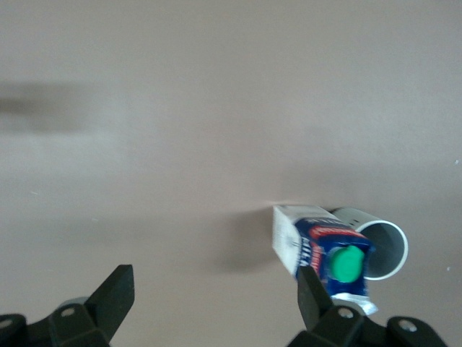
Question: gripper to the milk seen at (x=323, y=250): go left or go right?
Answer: right

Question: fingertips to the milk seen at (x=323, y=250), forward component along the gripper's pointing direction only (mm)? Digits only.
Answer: 105

